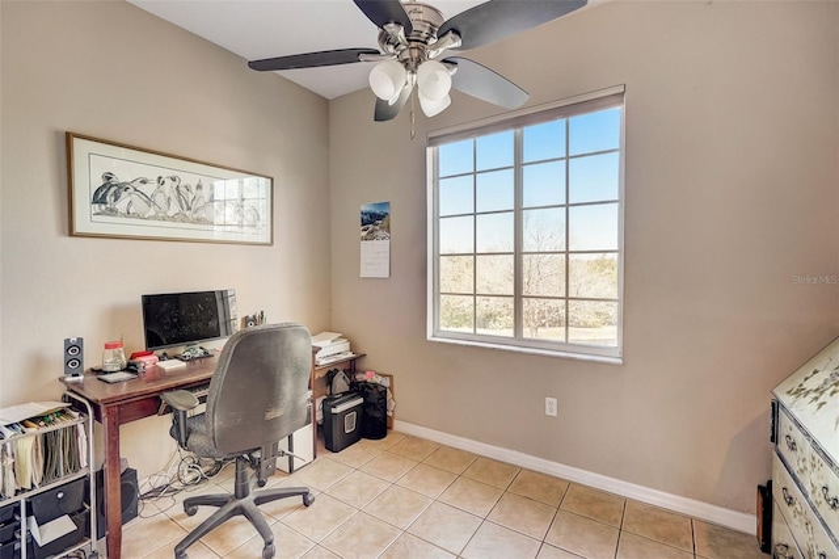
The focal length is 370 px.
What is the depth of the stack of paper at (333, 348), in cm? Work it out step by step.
Endpoints: (312, 347), (350, 347)
Actual size ≈ 30.5 cm
Size in pixels = 350 - 312 = 38 px
Distance = focal length · actual size / size in pixels = 370 · 30.5 / 38 = 297.0 cm
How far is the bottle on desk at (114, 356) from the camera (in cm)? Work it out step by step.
Endpoints: (114, 341), (114, 372)
Actual size ≈ 16.3 cm
Size in pixels = 372 - 341 = 31 px
Distance = focal length · actual size / size in pixels = 370 · 16.3 / 31 = 194.5 cm
